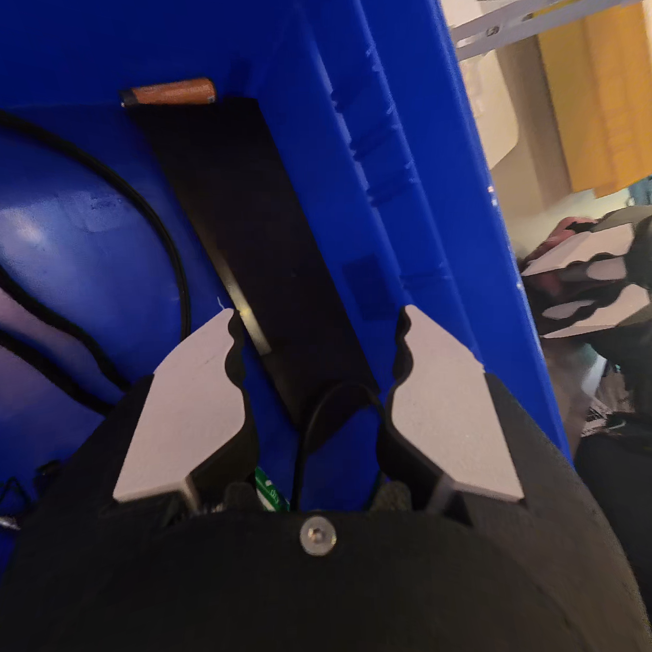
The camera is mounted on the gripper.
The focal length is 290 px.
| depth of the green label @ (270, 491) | 6 in. |
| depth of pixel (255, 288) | 6 in. |
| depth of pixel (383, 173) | 5 in. |
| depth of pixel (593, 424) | 18 in. |
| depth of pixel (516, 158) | 15 in. |
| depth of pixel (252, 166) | 6 in. |
